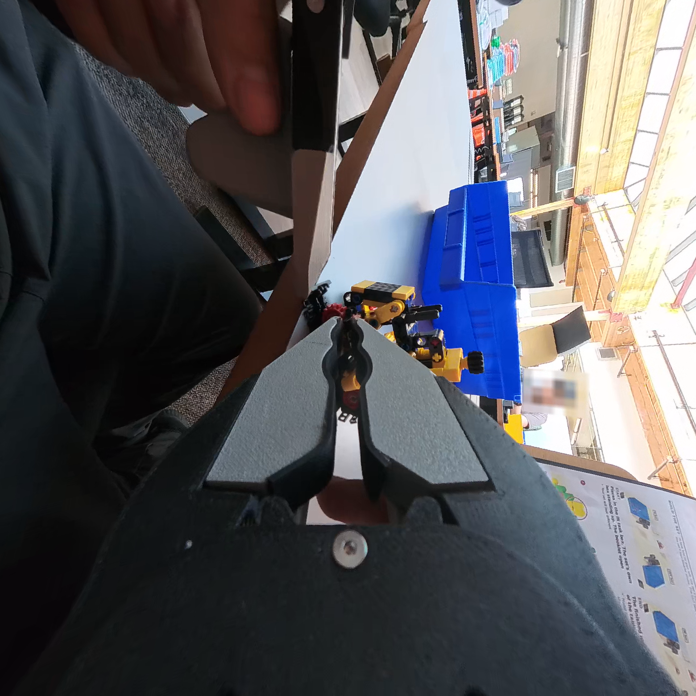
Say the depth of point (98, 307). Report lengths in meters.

About 0.233m.

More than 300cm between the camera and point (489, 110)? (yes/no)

Yes.

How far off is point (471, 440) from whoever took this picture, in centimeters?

About 7.4cm.

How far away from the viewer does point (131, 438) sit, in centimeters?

About 57.9cm.

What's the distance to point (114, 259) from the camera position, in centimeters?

About 22.6cm.

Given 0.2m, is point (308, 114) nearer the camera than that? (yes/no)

Yes.

